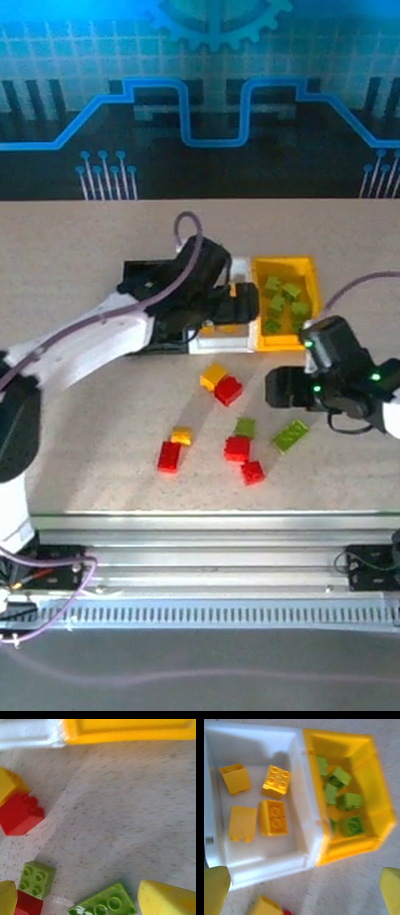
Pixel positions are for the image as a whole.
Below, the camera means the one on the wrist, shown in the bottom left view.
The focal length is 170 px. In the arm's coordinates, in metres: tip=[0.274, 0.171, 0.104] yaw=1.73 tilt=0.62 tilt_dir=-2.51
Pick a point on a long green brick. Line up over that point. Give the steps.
Long green brick: at (102, 911)
Going straight down, the gripper lands at: (103, 864)
Offset right in the image ≈ 0.000 m
Offset up in the image ≈ -0.045 m
Image right, in the arm's axes = (cos(yaw), sin(yaw)) = (cos(1.73), sin(1.73)) = (-0.159, 0.987)
Image up, in the arm's axes = (-sin(yaw), cos(yaw)) = (-0.987, -0.159)
Move = offset right × image right + offset up × image up = 0.000 × (-0.159, 0.987) + (-0.045) × (-0.987, -0.159) = (0.044, 0.007) m
Target = tip + move = (0.274, 0.171) + (0.044, 0.007) = (0.318, 0.178) m
Distance to move = √(0.044² + 0.007²) = 0.045 m
Already lined up (within 0.02 m)? 0.045 ≥ 0.02, so no
